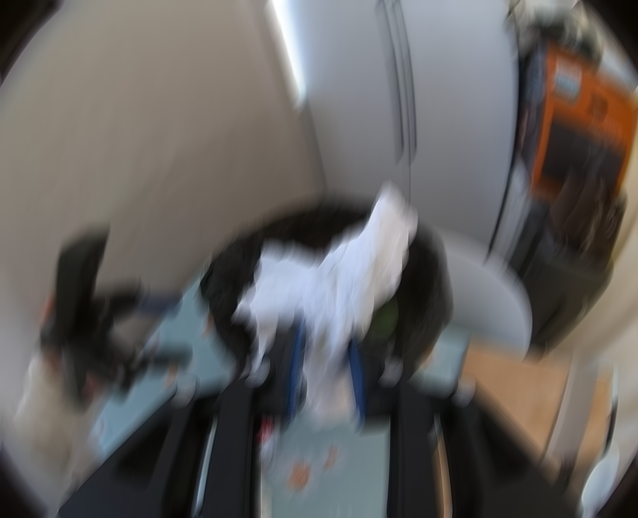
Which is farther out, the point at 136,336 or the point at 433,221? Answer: The farther one is the point at 433,221.
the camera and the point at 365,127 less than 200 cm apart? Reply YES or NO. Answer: YES
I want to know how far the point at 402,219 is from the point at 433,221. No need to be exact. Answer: I'd say 126 cm.
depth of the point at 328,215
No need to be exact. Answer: The camera is 33 cm from the point at 328,215.
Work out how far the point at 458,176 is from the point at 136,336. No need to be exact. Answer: It comes to 134 cm.
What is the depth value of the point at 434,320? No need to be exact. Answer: The camera is 18 cm from the point at 434,320.
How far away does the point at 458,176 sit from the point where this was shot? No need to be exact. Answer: Around 96 cm.
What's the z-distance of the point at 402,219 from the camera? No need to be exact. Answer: Its depth is about 12 cm.
